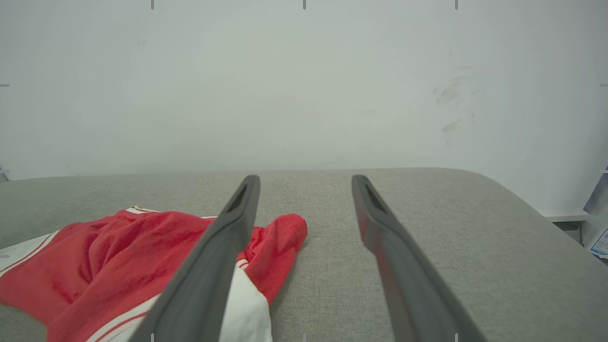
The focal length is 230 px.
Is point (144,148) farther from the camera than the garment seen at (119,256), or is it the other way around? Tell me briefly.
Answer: That would be point (144,148).
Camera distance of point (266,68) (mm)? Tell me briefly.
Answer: Point (266,68) sits about 546 mm away.
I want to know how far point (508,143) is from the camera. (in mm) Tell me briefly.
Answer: 593 mm or so.
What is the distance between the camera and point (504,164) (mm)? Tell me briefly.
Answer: About 621 mm.
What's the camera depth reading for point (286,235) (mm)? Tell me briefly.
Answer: Depth: 234 mm.
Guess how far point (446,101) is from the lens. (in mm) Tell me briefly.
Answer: It's roughly 557 mm from the lens.
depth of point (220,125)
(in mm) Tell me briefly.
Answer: I'd say 612 mm.
